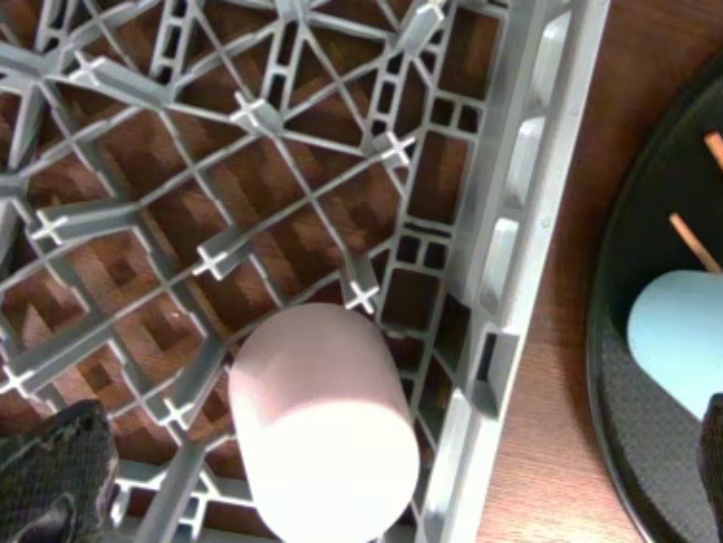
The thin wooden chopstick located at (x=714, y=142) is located 28.1cm from the end effector's fingertips.
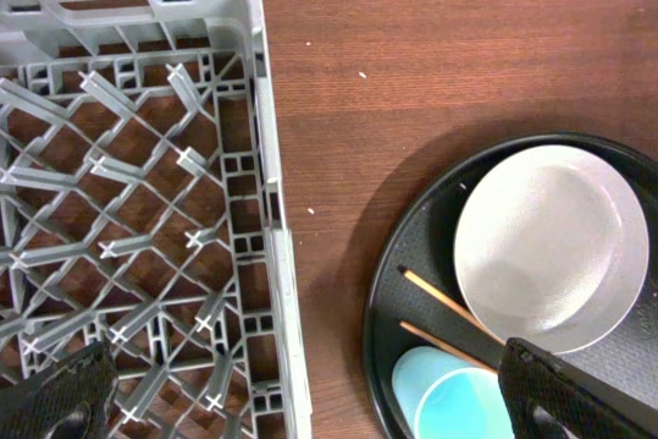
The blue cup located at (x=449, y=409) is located 27.9cm from the end effector's fingertips.
